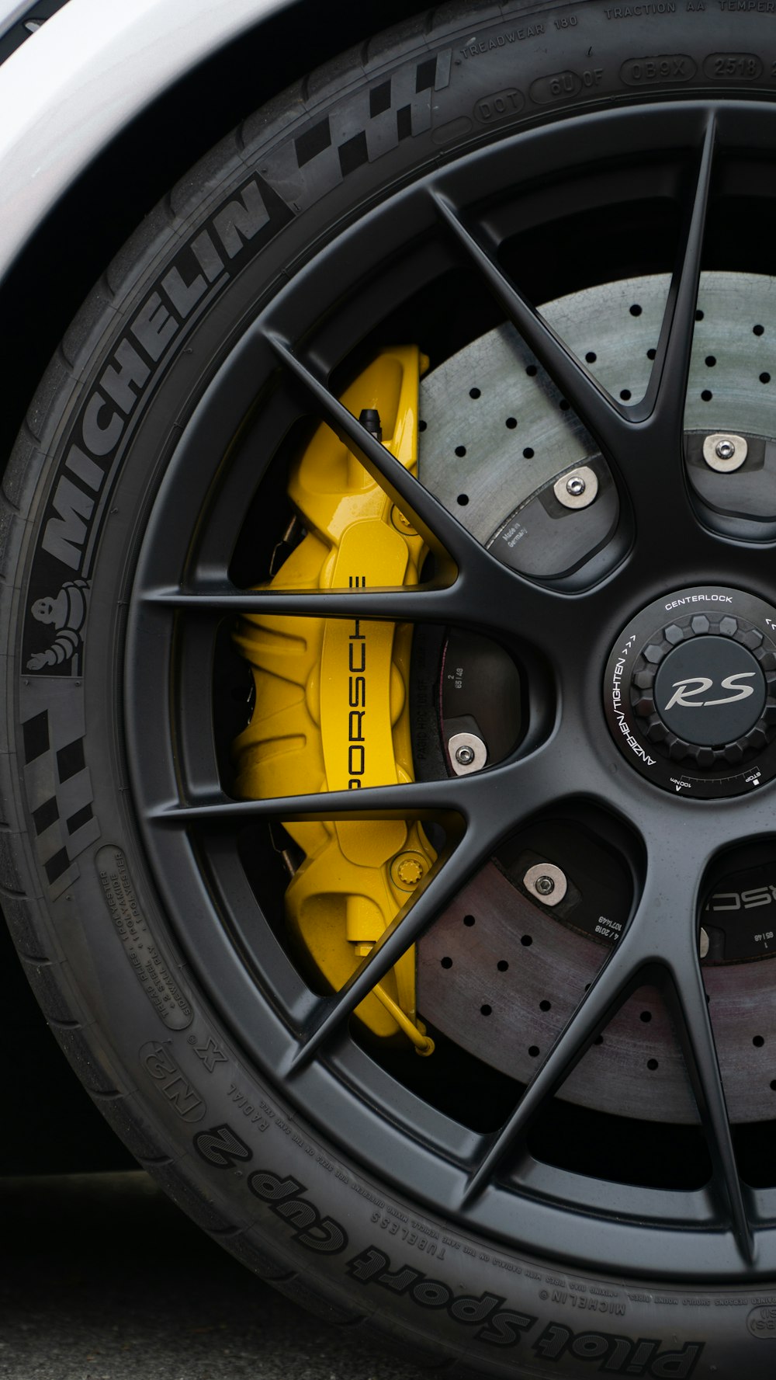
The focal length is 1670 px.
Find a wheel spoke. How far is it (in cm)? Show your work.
Location: (670, 392)
Edges: (649, 557), (711, 115)
Apparent size = √((711 − 649)² + (557 − 115)²) = 446 px
Physical size ≈ 20.7 cm
Depth = focal length × physical size ÷ apparent size = 1670 × 20.7 ÷ 446 = 77.5 cm
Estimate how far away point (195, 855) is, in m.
0.785
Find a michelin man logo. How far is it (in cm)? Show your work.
Location: (61, 623)
Edges: (42, 669), (76, 580)
Apparent size = √((76 − 42)² + (669 − 580)²) = 95 px
Physical size ≈ 4.5 cm
Depth = focal length × physical size ÷ apparent size = 1670 × 4.5 ÷ 95 = 79.1 cm
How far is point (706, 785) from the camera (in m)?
0.789
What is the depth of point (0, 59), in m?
0.771
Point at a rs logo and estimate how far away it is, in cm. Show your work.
Location: (706, 685)
Edges: (669, 700), (753, 686)
Apparent size = √((753 − 669)² + (700 − 686)²) = 85 px
Physical size ≈ 4.0 cm
Depth = focal length × physical size ÷ apparent size = 1670 × 4.0 ÷ 85 = 78.6 cm
